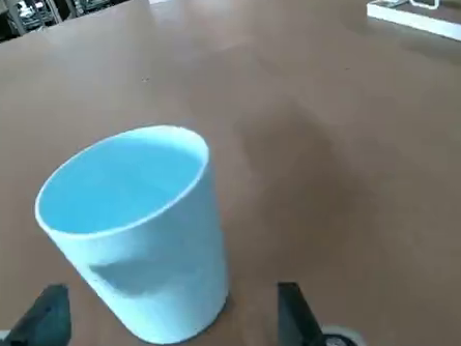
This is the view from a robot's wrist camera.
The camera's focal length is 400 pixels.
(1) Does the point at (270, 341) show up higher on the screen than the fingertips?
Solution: no
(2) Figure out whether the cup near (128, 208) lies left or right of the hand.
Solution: left
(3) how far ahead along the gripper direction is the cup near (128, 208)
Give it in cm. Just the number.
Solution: 5.3
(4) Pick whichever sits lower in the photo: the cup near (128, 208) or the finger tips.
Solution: the finger tips
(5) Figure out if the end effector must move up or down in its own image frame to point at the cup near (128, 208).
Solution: up
